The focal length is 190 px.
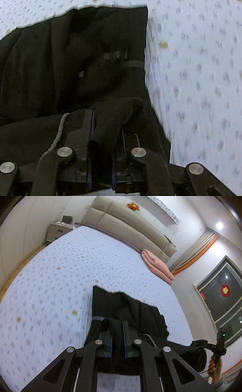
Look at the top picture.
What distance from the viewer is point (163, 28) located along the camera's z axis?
1.241 ft

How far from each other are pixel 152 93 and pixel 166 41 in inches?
4.71

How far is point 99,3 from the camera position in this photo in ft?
1.483

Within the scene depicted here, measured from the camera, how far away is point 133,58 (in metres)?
0.325

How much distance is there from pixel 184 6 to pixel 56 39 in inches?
11.97

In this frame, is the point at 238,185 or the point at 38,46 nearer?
the point at 238,185

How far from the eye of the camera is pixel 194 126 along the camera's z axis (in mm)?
300

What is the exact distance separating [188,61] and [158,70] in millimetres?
62

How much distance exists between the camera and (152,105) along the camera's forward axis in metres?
0.330

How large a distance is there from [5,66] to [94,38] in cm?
21.1

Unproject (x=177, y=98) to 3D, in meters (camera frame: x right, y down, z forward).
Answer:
(0.101, 0.003, 0.322)

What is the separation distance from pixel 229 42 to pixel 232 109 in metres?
0.141

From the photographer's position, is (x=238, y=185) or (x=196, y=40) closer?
(x=238, y=185)

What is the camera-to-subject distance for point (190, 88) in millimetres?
322

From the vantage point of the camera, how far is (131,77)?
314 millimetres

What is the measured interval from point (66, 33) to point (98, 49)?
0.257 ft

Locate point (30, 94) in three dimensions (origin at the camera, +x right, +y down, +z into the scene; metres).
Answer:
(-0.172, -0.003, 0.322)

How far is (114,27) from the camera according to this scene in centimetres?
34.3

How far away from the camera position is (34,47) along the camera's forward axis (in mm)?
347

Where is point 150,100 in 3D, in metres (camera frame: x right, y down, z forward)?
(0.050, 0.005, 0.316)
